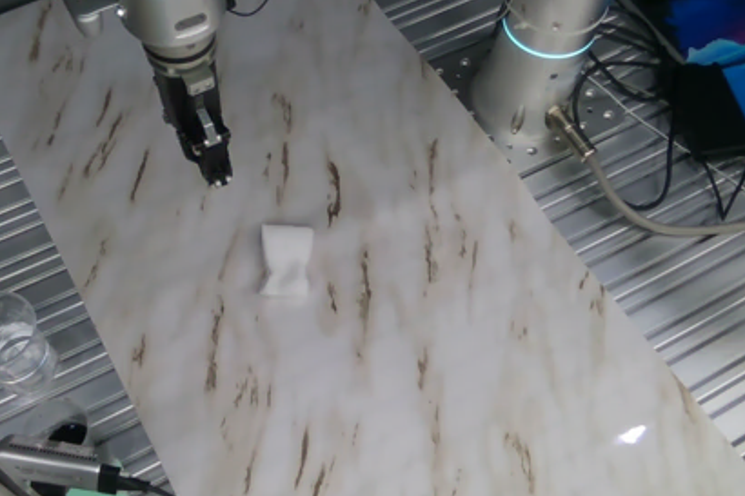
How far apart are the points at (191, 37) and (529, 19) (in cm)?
48.8
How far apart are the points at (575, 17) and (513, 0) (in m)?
0.083
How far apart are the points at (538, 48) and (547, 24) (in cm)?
4.3
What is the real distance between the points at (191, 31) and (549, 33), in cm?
50.8
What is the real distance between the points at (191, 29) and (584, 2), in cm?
50.9
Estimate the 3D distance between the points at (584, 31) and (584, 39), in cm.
1.8
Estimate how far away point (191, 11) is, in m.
0.716
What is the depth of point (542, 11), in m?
1.022
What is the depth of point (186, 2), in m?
0.704
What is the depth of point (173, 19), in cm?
71.5
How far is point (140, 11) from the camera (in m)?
0.711
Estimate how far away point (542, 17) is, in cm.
102.9
